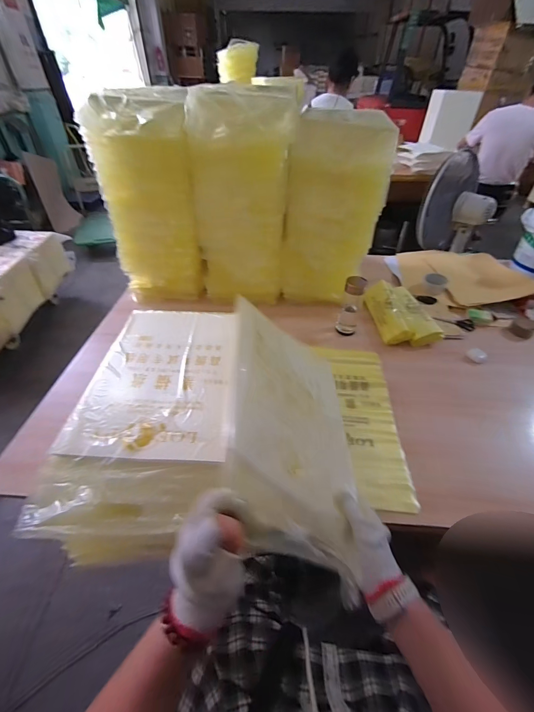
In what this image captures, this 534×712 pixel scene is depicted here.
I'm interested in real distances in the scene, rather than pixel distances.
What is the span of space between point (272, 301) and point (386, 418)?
596mm

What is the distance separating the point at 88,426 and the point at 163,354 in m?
0.19

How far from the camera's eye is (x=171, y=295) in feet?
3.79

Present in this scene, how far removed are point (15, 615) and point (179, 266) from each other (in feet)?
4.56

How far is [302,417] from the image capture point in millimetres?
511

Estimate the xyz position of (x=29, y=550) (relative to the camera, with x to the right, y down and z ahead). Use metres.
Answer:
(-0.964, 0.790, 1.253)

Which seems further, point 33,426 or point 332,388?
point 33,426

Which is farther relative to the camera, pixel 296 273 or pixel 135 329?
pixel 296 273

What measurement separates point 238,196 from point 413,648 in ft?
3.37

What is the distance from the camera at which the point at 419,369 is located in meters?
0.99

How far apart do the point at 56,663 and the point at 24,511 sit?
1.08 m

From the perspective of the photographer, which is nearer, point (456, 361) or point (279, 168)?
point (279, 168)

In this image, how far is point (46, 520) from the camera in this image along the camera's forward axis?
394 millimetres

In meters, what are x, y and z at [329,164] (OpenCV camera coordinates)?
(0.182, -0.557, 0.895)

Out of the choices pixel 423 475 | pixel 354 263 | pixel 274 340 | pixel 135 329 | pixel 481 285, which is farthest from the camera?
pixel 481 285

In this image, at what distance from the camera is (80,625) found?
108.6 centimetres

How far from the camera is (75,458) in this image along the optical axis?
451mm

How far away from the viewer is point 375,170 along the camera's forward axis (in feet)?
2.86

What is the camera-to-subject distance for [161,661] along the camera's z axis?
1.013ft

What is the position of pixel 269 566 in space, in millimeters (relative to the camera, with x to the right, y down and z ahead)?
(4, 400, 587)

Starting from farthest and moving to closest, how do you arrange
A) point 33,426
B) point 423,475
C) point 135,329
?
1. point 423,475
2. point 33,426
3. point 135,329

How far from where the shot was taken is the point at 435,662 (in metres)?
0.35

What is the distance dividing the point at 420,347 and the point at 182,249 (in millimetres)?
854
